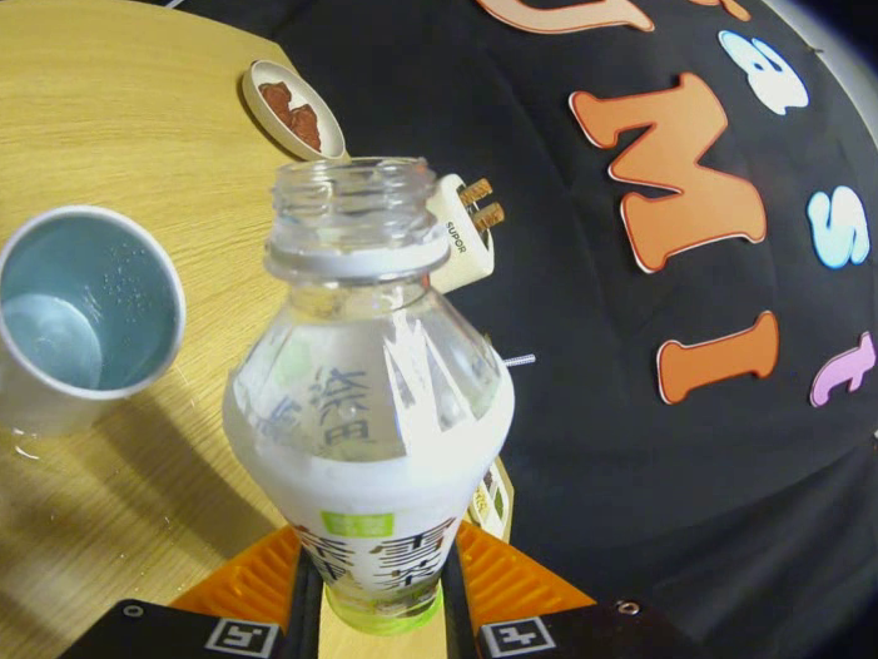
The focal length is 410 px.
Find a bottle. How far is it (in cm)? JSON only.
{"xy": [368, 402], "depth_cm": 6.5}
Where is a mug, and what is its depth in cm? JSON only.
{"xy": [79, 315], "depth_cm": 17.4}
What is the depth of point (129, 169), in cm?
24.0
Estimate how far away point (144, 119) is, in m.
0.260
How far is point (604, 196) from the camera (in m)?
0.532
